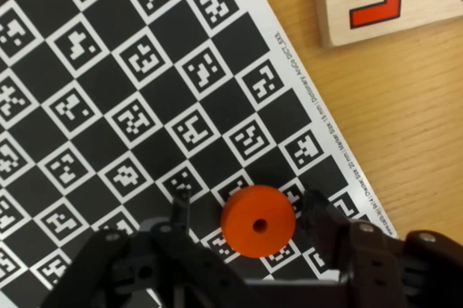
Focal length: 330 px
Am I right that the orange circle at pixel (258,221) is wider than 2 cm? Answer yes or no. Yes.
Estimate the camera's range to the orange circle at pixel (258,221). Close to 16.5 cm.
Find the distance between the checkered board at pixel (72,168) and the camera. About 15.7 cm.
